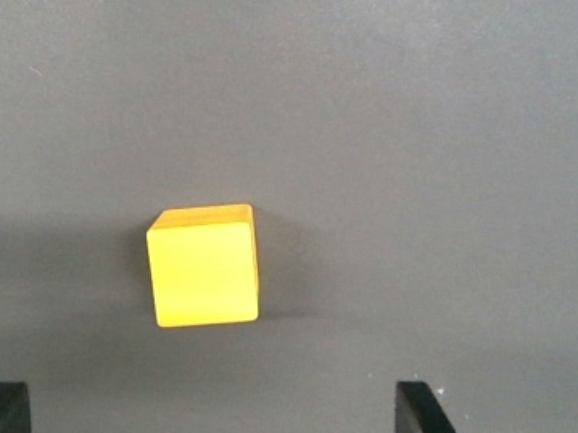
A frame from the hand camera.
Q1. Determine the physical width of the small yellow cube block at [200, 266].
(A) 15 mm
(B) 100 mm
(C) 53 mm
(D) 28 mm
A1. C

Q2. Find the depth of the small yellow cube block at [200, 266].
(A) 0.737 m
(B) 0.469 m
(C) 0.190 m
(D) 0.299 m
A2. D

